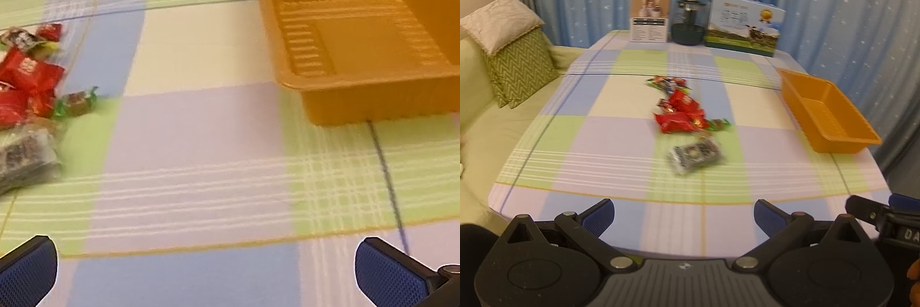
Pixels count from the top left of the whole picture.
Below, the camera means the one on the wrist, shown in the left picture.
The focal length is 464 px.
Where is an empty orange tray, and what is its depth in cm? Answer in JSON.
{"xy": [422, 99], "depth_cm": 34.1}
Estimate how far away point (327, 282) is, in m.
0.270
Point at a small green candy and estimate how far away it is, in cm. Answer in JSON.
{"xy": [77, 102], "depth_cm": 41.4}
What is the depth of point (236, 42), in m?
0.482
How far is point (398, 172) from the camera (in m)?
0.326
